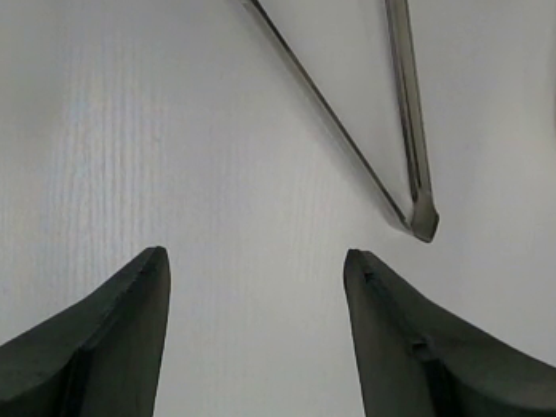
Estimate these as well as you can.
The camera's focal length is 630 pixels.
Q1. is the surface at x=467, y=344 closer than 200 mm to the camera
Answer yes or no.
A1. yes

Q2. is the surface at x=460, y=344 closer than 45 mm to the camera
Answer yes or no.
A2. no

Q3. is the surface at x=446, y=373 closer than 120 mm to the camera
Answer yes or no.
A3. yes

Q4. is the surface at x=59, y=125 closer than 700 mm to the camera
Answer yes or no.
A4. yes

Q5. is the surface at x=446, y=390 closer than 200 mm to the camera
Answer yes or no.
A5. yes

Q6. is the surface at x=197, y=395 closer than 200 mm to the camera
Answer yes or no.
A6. no

